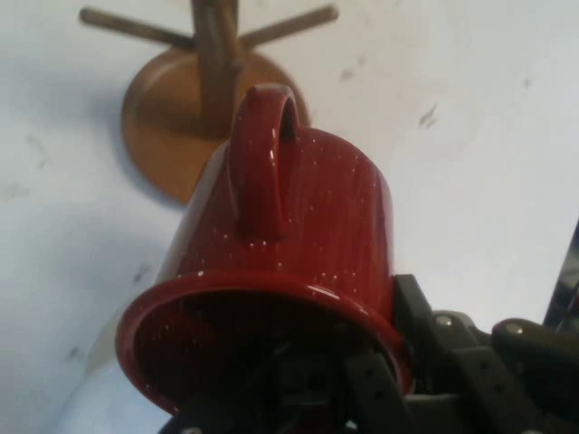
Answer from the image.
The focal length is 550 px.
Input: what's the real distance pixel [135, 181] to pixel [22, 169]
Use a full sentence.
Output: Pixel [22, 169] lies at a distance from pixel [135, 181] of about 8.3 centimetres.
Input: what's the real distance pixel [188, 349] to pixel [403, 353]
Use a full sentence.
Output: Pixel [403, 353] lies at a distance from pixel [188, 349] of about 8.1 centimetres.
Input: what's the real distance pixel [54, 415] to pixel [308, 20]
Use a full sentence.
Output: Pixel [308, 20] lies at a distance from pixel [54, 415] of about 37.4 centimetres.
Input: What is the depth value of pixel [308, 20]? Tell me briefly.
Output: Along the camera's viewing axis, pixel [308, 20] is 48.4 centimetres out.
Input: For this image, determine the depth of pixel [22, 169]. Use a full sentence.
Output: As far as I can tell, pixel [22, 169] is 42.0 centimetres from the camera.
